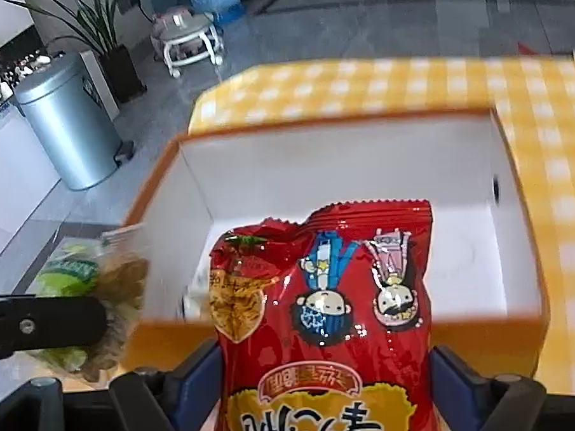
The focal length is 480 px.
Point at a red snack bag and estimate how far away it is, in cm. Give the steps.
Position in the image: (320, 309)
Edge pixels: (222, 347), (427, 343)
Apparent size = √((427 - 222)² + (347 - 343)²) = 205 px
Physical size ≈ 5.9 cm
Distance = focal length · physical size / apparent size = 480 · 5.9 / 205 = 13.8 cm
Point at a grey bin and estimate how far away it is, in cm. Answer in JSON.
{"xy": [58, 99], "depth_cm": 119.3}
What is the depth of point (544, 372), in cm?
31.7
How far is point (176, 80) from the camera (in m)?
1.870
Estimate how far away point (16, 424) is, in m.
0.068
